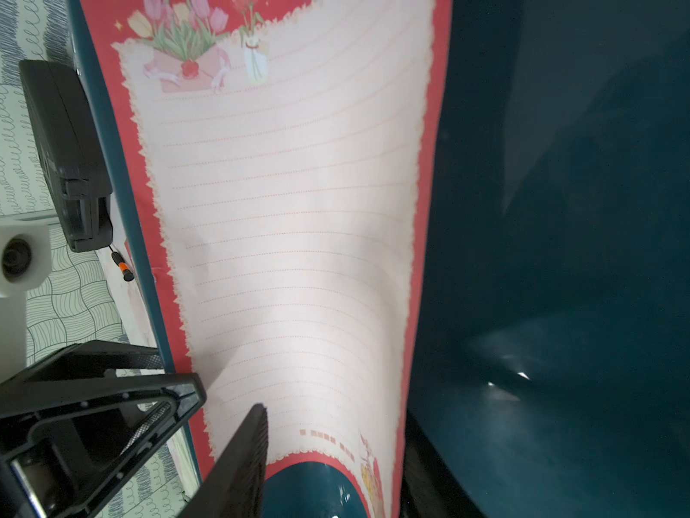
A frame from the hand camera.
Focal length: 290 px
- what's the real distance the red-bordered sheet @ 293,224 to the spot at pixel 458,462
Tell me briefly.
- Close to 110 millimeters.
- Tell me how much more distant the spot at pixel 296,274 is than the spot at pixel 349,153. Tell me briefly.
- Approximately 30 millimeters.
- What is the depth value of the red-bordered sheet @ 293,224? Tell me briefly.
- Depth: 114 millimeters.
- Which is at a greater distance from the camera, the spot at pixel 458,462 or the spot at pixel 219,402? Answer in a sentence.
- That would be the spot at pixel 219,402.
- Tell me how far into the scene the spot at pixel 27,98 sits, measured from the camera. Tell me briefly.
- Maybe 366 millimeters.
